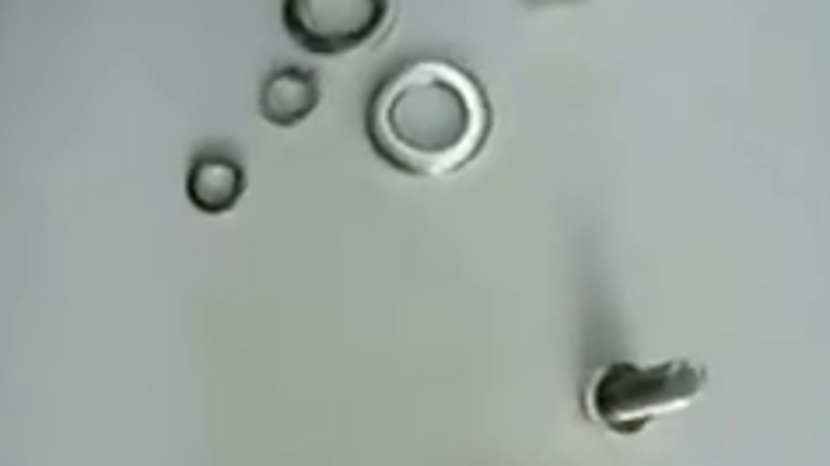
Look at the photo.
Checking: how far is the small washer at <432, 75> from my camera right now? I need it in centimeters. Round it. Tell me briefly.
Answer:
About 22cm from the camera.
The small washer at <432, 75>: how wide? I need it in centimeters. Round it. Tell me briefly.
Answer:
Approximately 4cm.
